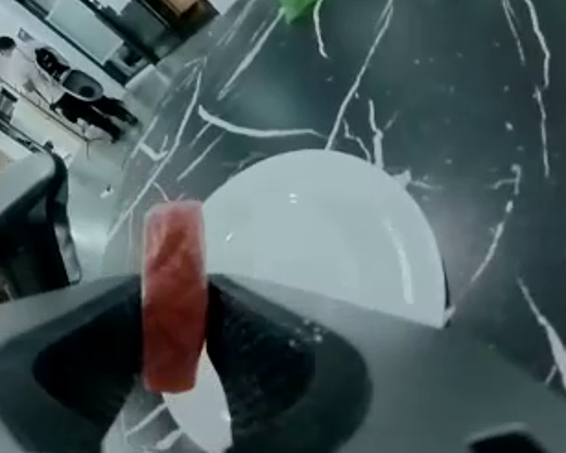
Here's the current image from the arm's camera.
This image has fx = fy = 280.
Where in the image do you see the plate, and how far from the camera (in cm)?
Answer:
[362, 225], 13 cm
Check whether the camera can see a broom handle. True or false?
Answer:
false
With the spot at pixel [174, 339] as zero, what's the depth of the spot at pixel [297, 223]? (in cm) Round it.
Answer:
The distance from the camera to the spot at pixel [297, 223] exceeds that to the spot at pixel [174, 339] by 7 cm.
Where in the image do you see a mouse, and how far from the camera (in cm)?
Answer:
There isn't a mouse in this view.
